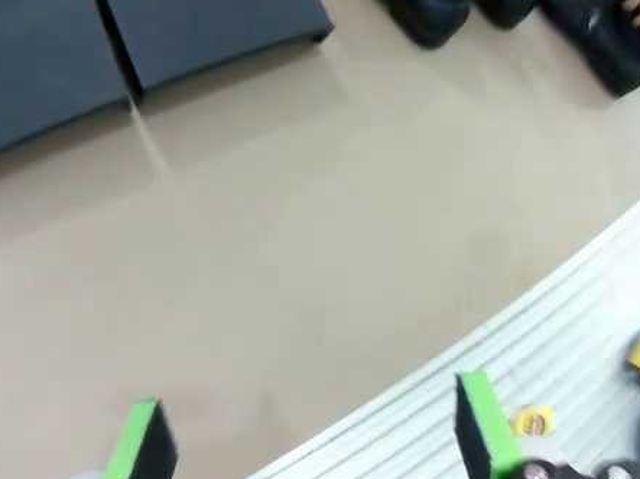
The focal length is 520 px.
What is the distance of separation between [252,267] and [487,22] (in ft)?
1.58

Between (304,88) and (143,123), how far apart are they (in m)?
0.18

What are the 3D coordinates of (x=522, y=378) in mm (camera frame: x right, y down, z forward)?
(287, 196, 689)

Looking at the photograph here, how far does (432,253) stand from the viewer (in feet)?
1.81

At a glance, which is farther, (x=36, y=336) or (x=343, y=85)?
(x=343, y=85)

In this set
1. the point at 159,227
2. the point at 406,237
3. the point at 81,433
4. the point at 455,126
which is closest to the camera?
the point at 81,433

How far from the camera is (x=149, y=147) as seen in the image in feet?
1.67

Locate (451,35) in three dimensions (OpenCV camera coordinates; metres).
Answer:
(0.163, -0.253, 0.604)

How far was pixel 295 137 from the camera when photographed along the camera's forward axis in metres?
0.55

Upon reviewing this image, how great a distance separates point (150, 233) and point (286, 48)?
10.46 inches

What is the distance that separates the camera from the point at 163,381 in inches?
17.76

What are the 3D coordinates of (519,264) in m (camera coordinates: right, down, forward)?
(0.229, 0.028, 0.574)

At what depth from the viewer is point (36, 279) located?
17.61 inches

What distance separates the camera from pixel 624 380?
28.71 inches

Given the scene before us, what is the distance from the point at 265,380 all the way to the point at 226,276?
4.13 inches

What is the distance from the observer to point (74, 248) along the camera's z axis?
0.46 metres

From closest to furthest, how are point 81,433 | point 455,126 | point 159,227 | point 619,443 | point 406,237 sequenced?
point 81,433 < point 159,227 < point 406,237 < point 455,126 < point 619,443

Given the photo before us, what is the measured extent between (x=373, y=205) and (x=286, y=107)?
142 millimetres

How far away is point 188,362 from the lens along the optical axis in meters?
0.46

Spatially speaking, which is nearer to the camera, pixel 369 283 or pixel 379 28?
pixel 369 283

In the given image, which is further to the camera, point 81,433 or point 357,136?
point 357,136

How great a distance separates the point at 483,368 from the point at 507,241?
20.1 centimetres

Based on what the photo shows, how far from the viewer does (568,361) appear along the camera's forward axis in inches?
28.08
